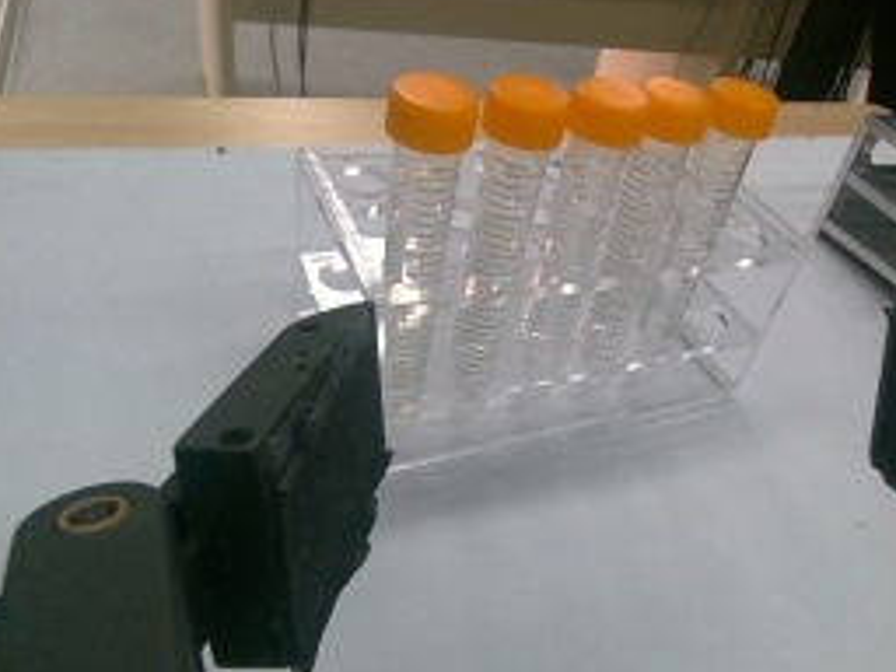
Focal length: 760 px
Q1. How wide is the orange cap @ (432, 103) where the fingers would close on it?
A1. Around 1.9 cm, I'd say.

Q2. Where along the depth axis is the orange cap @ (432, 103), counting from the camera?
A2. About 17.1 cm.

